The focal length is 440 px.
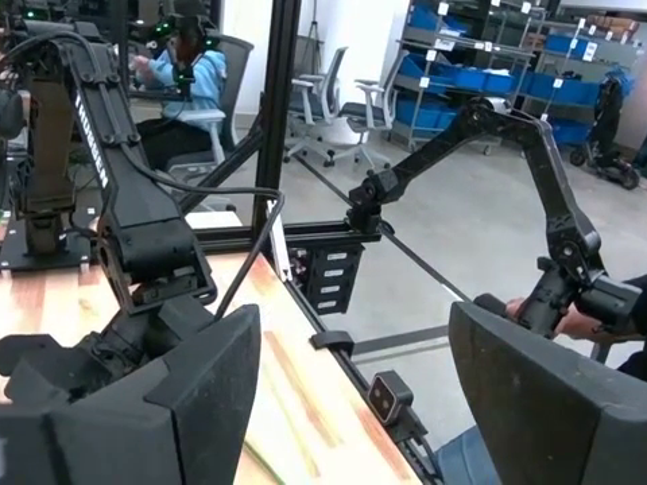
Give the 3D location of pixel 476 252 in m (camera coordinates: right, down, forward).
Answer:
(1.108, 0.074, 3.172)

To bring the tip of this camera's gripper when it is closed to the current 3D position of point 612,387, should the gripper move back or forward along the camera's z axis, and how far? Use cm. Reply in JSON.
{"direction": "back", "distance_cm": 4.5}

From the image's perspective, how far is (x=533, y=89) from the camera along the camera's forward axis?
5586 mm

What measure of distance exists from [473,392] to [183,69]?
6.875 feet

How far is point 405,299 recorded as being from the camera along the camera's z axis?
8.075ft

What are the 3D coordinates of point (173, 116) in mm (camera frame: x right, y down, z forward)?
(-713, -597, 2063)

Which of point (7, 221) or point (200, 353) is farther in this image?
point (7, 221)

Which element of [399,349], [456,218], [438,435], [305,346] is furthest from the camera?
[456,218]

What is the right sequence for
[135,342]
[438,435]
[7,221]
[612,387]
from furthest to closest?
1. [438,435]
2. [7,221]
3. [135,342]
4. [612,387]

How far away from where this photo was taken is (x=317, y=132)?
4211 millimetres

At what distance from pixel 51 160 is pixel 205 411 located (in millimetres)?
623

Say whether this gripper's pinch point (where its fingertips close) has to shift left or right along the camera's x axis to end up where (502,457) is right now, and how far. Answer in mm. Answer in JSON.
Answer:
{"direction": "right", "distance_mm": 25}

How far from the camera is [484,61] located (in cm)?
523.9

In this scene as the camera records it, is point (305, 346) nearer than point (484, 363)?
No

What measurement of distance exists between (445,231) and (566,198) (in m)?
2.941

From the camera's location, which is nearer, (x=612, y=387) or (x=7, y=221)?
(x=612, y=387)

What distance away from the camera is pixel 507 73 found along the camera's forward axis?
531.5cm

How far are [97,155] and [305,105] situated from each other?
12.114 ft

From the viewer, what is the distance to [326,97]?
152.56 inches

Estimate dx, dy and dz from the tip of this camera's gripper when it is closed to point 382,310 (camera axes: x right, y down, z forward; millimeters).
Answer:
(301, 342, 2211)

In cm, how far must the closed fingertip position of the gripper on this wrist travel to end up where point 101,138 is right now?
34.0

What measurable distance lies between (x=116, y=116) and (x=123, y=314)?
0.574ft

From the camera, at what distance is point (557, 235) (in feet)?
1.778

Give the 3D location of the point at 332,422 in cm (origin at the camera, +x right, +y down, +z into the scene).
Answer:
(1.0, 21.4, 51.5)

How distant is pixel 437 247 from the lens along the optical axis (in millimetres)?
3132

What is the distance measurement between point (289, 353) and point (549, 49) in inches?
241.96

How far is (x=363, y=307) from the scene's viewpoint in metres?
2.304
